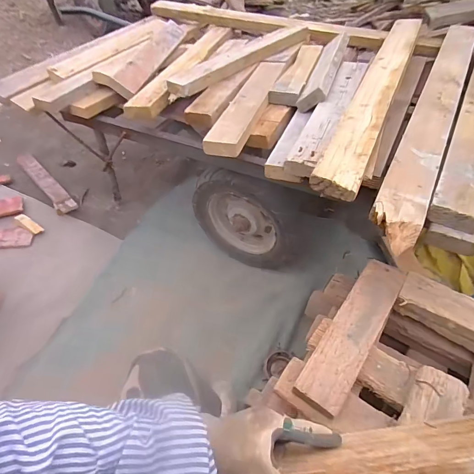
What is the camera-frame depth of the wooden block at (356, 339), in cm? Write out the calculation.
Opposite edges: (389, 265), (312, 406)
True size across the view ≈ 32.8 cm
Size in pixels = √((389 - 312)² + (406 - 265)²) = 161 px
Focal length ≈ 340 px
Depth = focal length · true size / size in pixels = 340 · 32.8 / 161 = 69.3 cm
